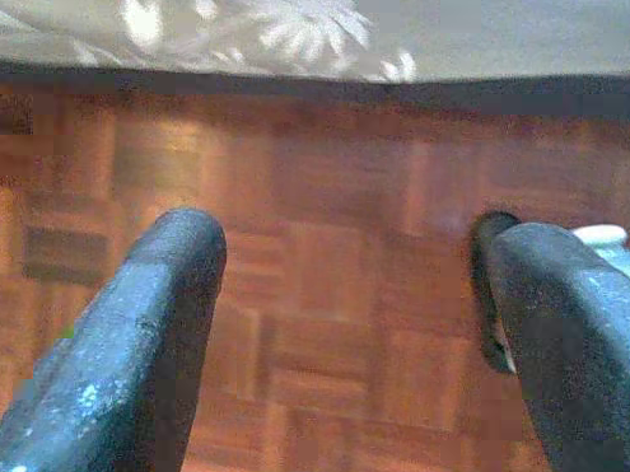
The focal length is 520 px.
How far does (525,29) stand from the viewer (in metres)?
0.300

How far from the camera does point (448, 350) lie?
687mm

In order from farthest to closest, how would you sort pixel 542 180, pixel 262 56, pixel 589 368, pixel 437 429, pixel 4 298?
pixel 4 298 > pixel 437 429 > pixel 542 180 > pixel 262 56 > pixel 589 368

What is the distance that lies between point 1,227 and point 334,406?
58.1 centimetres

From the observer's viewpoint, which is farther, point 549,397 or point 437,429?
point 437,429

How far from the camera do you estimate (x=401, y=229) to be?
0.678 meters

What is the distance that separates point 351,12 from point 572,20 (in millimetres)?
130

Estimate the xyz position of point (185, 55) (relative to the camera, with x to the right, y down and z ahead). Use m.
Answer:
(-0.099, -0.137, 0.380)

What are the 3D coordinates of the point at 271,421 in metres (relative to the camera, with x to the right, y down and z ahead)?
(-0.064, 0.271, 0.751)

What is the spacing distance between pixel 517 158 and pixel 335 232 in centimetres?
25.5

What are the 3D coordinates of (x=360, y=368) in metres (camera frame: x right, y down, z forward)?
(0.063, 0.184, 0.713)

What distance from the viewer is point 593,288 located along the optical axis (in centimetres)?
7.0

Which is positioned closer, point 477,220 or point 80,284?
point 477,220

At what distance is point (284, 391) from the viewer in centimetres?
74.0

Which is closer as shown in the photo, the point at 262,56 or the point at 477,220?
the point at 262,56

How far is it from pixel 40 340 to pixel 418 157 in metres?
0.644

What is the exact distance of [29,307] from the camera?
0.800 m

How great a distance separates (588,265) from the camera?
75 millimetres

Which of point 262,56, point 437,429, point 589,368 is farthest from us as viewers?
point 437,429

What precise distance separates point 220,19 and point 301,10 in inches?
2.25

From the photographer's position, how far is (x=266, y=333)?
732 mm

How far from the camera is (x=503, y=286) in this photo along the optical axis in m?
0.100

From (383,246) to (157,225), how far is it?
23.79 inches
